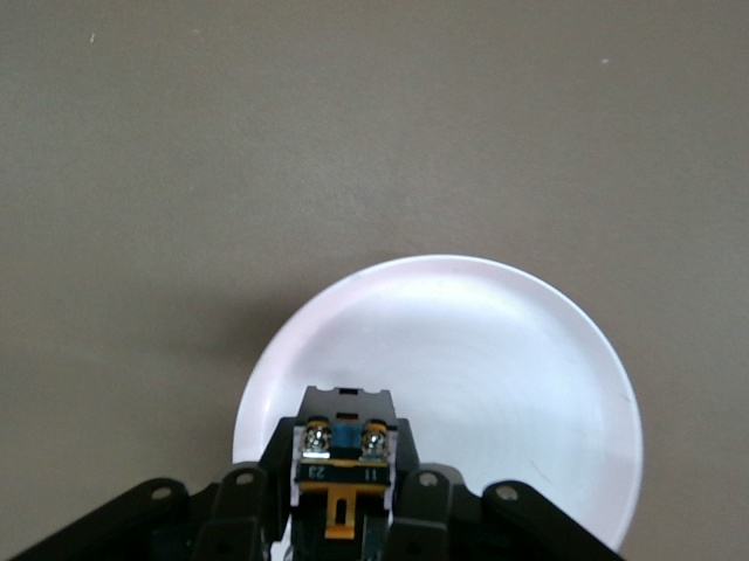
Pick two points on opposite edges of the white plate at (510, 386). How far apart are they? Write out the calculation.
Real size ≈ 17.2 cm
Edges: (272, 340), (639, 425)
Size in pixels = sqrt((639 - 272)^2 + (425 - 340)^2) = 377 px
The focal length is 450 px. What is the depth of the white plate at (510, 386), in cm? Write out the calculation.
Depth = focal length * real size / size in pixels = 450 * 17.2 / 377 = 20.5 cm
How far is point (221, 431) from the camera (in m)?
0.220
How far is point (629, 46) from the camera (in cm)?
21.4
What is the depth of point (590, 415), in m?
0.211
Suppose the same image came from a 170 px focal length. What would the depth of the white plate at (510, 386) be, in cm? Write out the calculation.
Depth = focal length * real size / size in pixels = 170 * 17.2 / 377 = 7.8 cm
